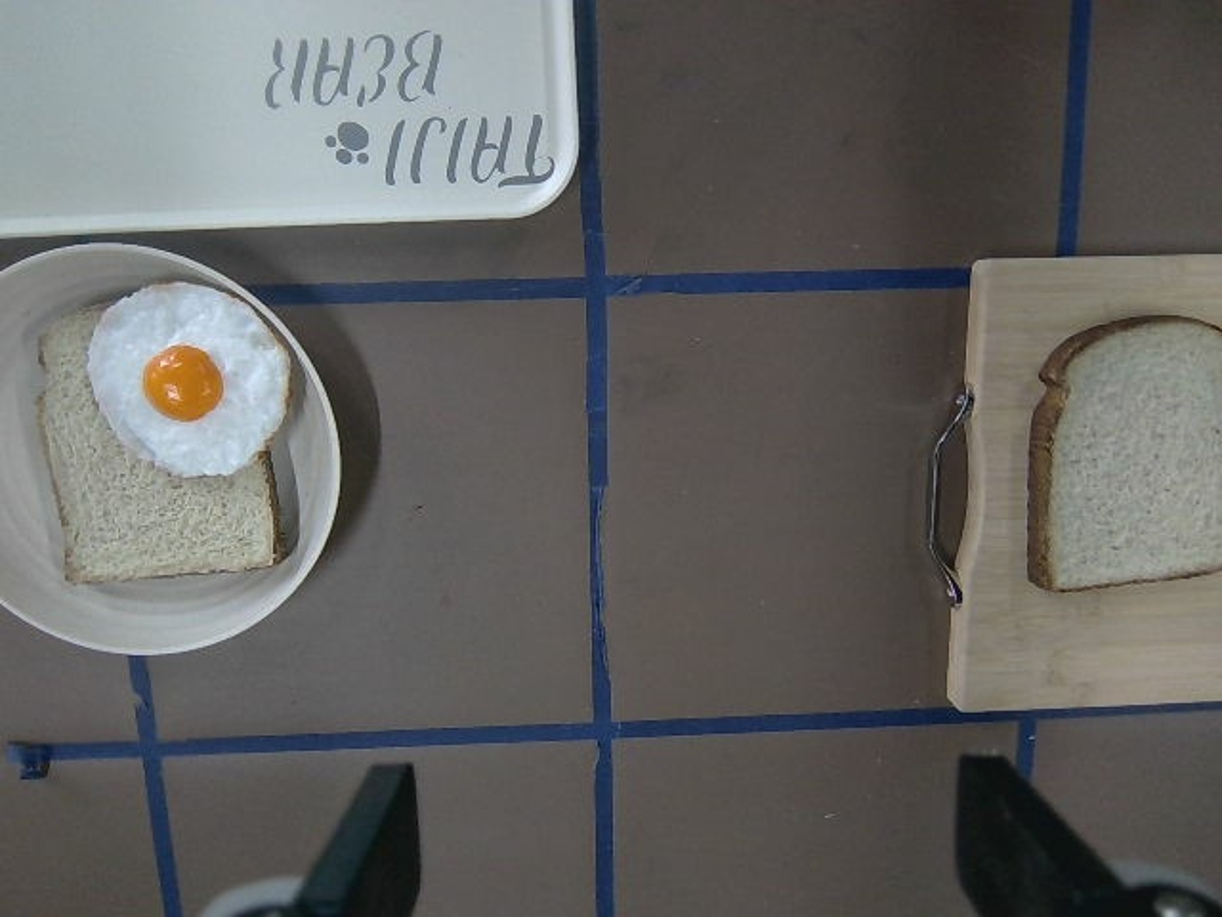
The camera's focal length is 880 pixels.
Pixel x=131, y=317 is 2 centimeters above the table.
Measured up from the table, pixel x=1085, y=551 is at 2 centimeters.
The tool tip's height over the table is 30 centimeters.
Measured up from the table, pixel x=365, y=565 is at 0 centimeters.
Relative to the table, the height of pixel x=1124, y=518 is 2 centimeters.
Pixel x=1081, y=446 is 2 centimeters above the table.
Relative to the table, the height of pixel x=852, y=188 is 0 centimeters.
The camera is 45 centimeters above the table.
